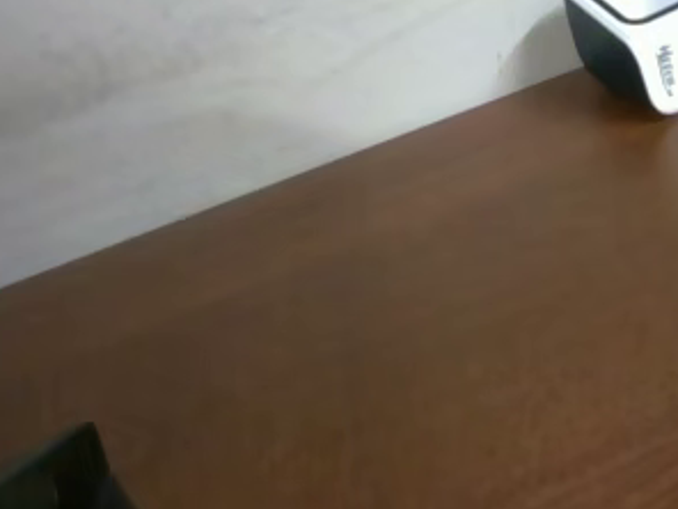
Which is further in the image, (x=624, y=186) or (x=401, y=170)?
(x=401, y=170)

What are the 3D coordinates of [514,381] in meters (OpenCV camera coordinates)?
(0.084, 0.061, 0.352)

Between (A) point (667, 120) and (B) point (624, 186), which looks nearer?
(B) point (624, 186)

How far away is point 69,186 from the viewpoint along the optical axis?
0.653m

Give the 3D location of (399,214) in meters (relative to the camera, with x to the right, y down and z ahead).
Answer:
(0.044, -0.028, 0.527)

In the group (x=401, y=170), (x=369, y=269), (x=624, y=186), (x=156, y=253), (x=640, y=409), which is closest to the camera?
(x=640, y=409)

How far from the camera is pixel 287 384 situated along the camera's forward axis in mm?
424

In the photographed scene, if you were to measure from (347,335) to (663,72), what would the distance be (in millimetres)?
274

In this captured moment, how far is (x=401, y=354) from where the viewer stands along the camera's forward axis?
1.320 feet

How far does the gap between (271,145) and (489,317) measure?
304 mm

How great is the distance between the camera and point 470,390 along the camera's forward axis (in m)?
0.359

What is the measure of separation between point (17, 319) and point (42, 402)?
14.1cm

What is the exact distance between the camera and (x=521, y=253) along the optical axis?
0.430 metres

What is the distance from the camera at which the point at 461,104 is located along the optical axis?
0.625m

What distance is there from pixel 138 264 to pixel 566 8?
390mm

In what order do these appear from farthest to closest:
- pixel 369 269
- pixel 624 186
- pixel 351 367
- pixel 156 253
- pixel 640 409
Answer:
pixel 156 253 > pixel 369 269 > pixel 624 186 > pixel 351 367 > pixel 640 409

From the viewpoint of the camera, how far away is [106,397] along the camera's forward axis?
0.484m

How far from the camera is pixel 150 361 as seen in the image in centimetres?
50.0

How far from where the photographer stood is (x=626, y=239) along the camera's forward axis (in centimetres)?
40.0

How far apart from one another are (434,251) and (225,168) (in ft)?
0.804

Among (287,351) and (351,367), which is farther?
(287,351)

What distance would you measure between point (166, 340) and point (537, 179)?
10.42 inches

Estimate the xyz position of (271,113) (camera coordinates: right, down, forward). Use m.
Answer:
(-0.053, -0.116, 0.625)
